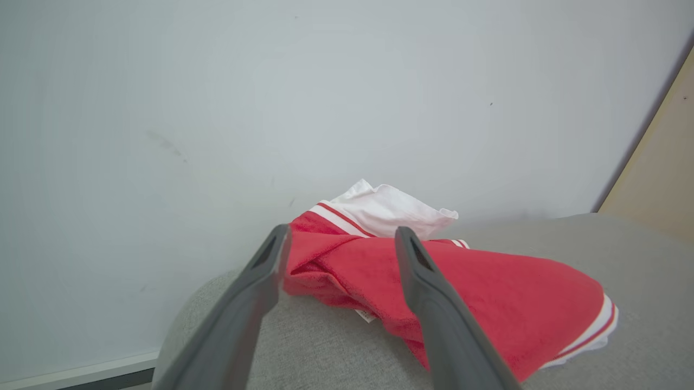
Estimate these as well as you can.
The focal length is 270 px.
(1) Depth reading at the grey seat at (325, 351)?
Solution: 7.3 inches.
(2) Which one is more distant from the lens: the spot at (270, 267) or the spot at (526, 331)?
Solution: The spot at (526, 331).
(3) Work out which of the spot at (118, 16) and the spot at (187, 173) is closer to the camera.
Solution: The spot at (118, 16).
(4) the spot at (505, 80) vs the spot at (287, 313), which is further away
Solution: The spot at (505, 80).
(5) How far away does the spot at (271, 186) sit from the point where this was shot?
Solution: 15.4 inches.
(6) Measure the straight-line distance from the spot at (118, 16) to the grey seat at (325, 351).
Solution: 14.0 inches.
